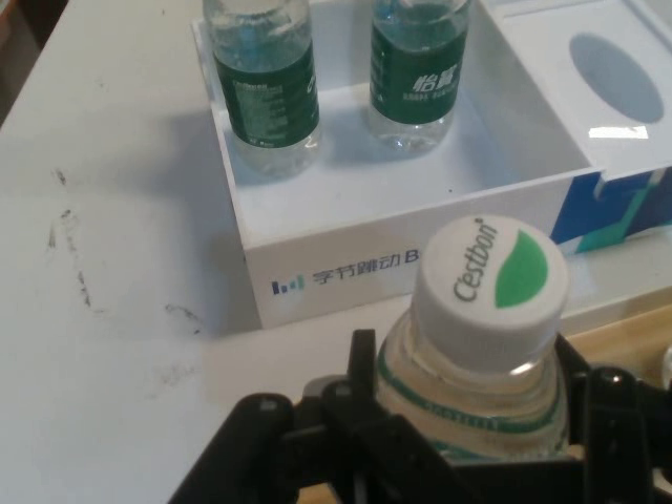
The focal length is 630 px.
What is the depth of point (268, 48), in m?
0.350
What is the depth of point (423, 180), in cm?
43.3
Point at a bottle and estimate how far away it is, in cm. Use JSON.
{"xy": [263, 41], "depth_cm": 34.6}
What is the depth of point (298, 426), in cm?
13.5
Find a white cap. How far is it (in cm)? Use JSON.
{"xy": [494, 278], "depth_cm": 14.1}
